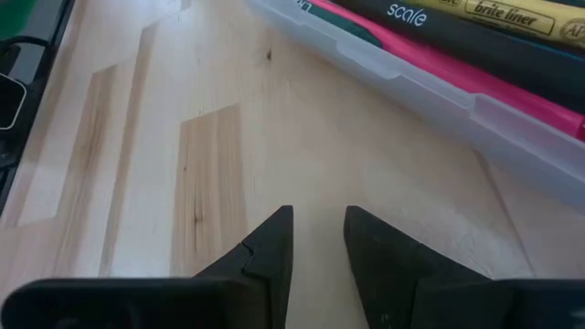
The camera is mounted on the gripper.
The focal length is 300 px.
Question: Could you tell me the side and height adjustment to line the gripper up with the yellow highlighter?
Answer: 6.2 centimetres right; 6.5 centimetres up

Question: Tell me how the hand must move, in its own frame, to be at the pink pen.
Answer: 3.8 centimetres right; 5.1 centimetres up; 0.8 centimetres back

